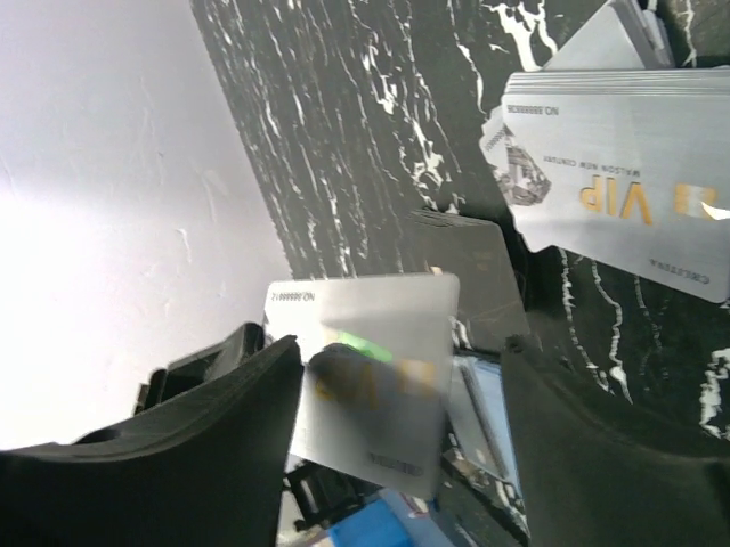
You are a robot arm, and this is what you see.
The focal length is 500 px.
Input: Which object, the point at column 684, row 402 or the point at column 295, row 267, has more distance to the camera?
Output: the point at column 295, row 267
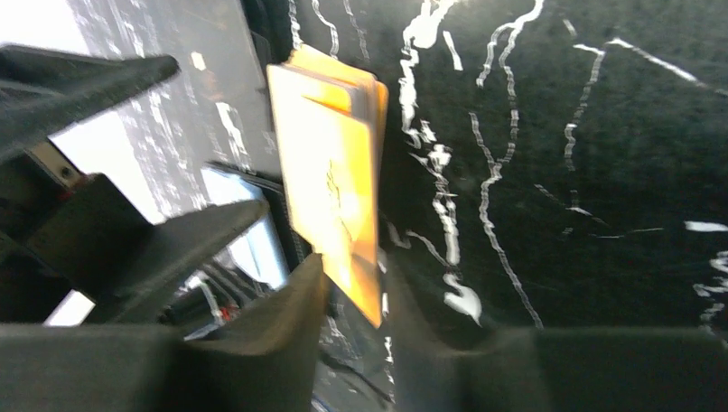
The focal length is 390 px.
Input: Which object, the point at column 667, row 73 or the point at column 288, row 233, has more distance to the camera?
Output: the point at column 288, row 233
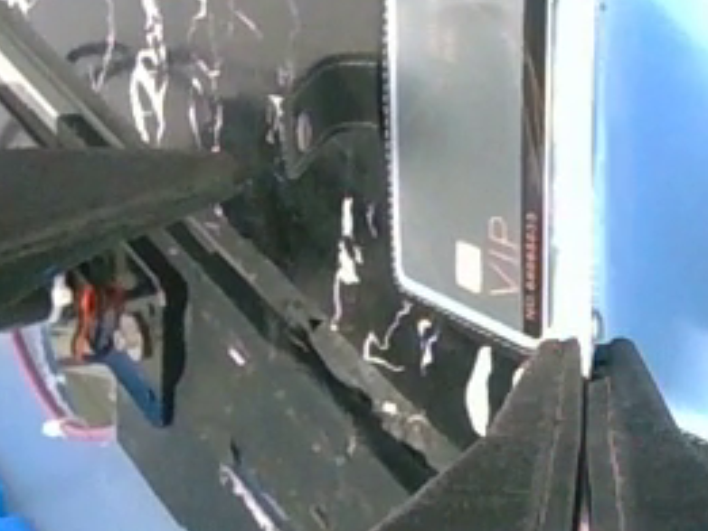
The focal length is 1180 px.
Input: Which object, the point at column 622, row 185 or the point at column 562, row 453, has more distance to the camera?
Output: the point at column 622, row 185
